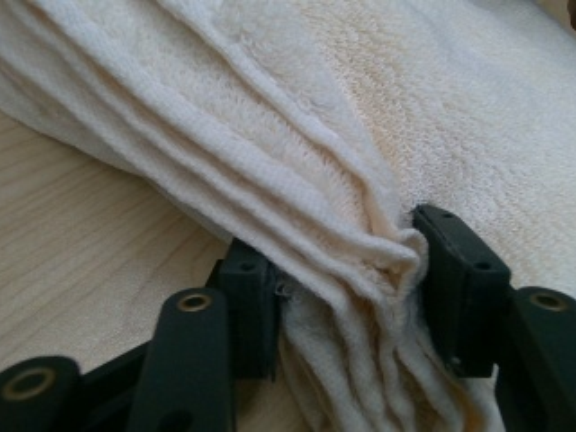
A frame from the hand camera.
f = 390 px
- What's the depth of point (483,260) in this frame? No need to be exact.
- Approximately 0.07 meters.
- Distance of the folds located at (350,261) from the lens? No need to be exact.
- Approximately 0.08 meters.
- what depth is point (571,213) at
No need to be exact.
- Approximately 0.11 meters.
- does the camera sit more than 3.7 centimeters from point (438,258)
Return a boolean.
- True
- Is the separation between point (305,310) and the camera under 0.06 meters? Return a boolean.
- False
